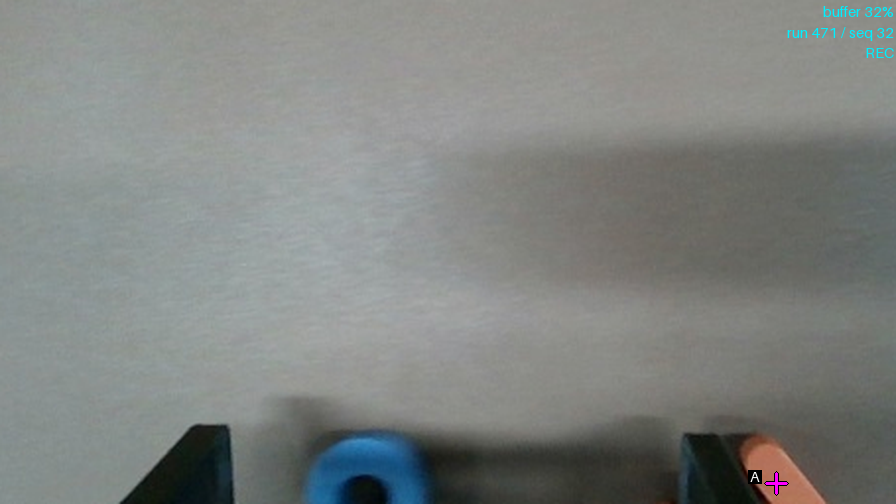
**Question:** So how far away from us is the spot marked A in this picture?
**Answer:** The spot marked A sits about 5.6 inches away.

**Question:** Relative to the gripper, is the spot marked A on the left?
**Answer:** No.

